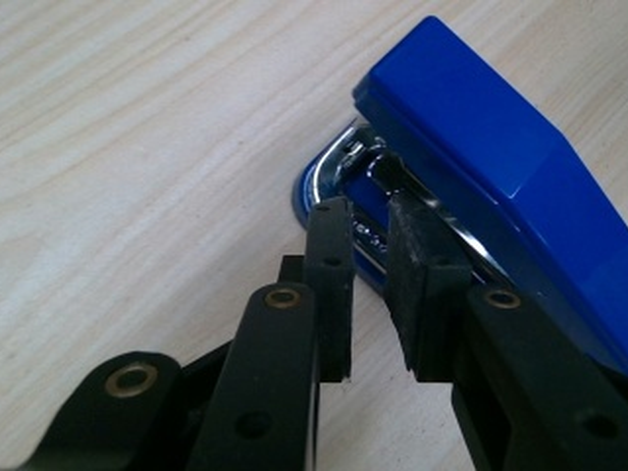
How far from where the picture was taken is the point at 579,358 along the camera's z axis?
5.8cm

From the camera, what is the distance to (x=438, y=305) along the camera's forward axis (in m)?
0.078

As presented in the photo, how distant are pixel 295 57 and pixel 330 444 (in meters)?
0.130

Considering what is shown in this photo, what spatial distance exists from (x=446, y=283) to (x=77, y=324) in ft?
0.357

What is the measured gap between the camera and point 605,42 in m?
0.167

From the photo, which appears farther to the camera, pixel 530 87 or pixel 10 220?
pixel 530 87

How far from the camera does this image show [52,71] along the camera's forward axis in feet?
0.486

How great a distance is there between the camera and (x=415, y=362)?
0.277 feet

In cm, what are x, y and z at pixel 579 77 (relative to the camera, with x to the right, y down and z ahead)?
(10.5, -6.3, 16.2)

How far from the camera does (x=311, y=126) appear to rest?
0.149 meters

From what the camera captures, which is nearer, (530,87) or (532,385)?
(532,385)

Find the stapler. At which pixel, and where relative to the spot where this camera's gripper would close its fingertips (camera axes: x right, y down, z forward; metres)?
(521, 210), offset (0.033, -0.008, -0.011)

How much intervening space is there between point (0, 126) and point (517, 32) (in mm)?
189

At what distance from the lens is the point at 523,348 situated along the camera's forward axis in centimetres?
6.1

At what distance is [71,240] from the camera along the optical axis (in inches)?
5.31

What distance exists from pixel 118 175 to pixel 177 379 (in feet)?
0.322

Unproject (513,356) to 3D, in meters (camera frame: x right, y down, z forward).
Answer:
(0.029, 0.017, 0.059)

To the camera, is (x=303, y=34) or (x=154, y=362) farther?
(x=303, y=34)
